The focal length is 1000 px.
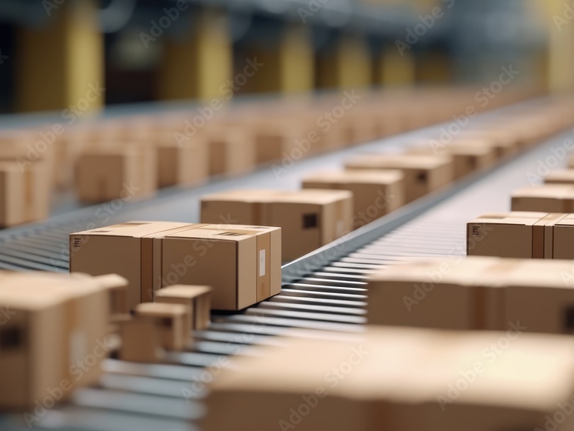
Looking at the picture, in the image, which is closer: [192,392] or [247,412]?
[247,412]

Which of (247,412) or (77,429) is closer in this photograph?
(247,412)

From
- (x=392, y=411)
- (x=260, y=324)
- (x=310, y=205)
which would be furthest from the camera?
(x=310, y=205)

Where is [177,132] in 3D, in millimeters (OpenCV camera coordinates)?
(-1331, -1000, 12049)

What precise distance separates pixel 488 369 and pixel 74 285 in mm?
1586

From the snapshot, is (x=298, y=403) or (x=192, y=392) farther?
(x=192, y=392)

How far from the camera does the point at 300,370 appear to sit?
2593mm

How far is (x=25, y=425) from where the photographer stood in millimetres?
3170

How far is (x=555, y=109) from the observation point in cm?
2011

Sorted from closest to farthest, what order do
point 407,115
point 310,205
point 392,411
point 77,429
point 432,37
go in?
1. point 392,411
2. point 77,429
3. point 310,205
4. point 407,115
5. point 432,37

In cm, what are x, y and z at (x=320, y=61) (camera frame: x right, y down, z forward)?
(97, -448, 2920)

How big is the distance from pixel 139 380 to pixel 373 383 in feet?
4.69

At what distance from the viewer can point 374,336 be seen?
115 inches

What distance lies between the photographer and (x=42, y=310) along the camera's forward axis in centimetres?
317

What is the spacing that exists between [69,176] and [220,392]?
790 cm

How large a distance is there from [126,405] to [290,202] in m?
2.80

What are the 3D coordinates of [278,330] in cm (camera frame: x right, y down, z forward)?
(-4, 50, 433)

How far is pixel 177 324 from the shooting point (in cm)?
399

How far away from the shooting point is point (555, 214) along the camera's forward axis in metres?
5.57

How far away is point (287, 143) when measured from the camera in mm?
12512

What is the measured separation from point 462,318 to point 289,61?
69.8ft

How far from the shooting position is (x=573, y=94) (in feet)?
90.8

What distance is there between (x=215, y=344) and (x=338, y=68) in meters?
25.1
